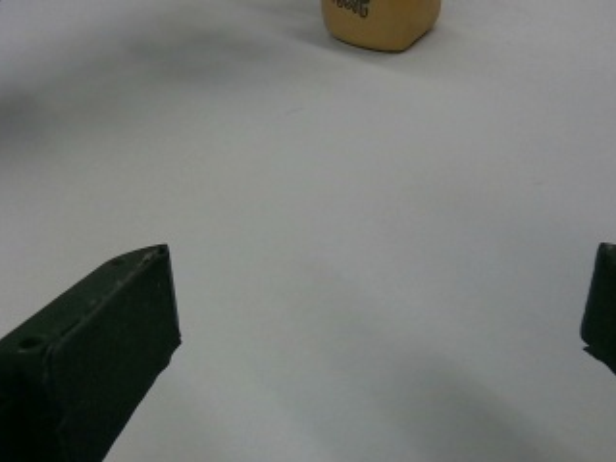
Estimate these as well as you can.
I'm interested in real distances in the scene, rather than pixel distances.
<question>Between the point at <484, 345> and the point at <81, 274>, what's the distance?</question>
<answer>about 17.3 cm</answer>
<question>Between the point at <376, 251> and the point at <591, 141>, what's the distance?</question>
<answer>about 12.4 cm</answer>
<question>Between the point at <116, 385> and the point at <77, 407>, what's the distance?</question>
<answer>about 0.9 cm</answer>
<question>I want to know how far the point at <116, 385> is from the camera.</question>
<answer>about 7.4 cm</answer>
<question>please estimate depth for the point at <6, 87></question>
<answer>about 34.5 cm</answer>
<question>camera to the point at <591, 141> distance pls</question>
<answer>about 19.5 cm</answer>
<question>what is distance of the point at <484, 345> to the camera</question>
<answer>about 14.1 cm</answer>
